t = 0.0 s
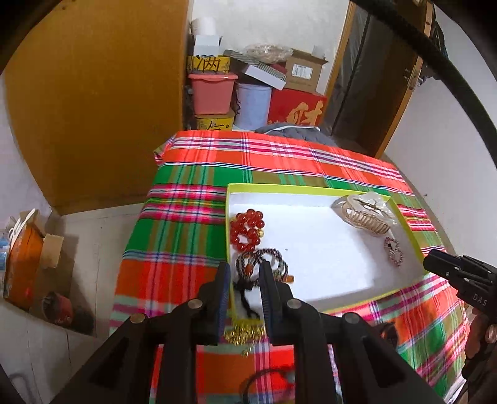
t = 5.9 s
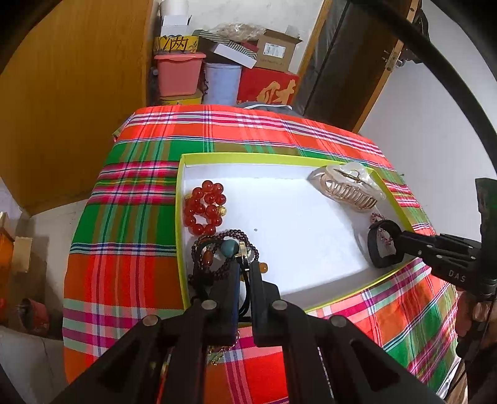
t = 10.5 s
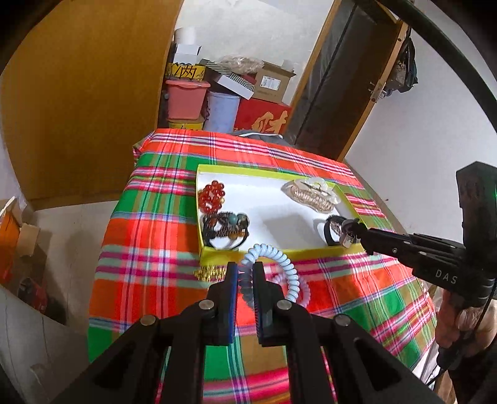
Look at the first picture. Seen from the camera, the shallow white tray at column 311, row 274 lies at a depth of 190 millimeters.
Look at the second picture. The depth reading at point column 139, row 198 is 165 millimeters.
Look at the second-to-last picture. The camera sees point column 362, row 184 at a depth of 206 millimeters.
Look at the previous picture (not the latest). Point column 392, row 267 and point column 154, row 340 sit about 243 millimeters from each other.
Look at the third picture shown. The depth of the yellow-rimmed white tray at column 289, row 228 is 276 millimeters.
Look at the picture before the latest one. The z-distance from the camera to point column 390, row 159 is 1403 millimeters.
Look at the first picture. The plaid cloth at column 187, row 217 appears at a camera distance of 216 millimeters.
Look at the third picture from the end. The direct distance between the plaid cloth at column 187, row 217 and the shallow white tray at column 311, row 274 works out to 153 millimeters.
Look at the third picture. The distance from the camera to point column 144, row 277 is 167 millimeters.
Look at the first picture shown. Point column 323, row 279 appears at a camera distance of 188 millimeters.
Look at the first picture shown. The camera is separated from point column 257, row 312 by 157 millimeters.
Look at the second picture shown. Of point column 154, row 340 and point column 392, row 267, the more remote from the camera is point column 392, row 267.
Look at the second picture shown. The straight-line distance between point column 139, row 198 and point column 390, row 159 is 2012 millimeters.
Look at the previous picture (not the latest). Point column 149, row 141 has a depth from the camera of 216 millimeters.
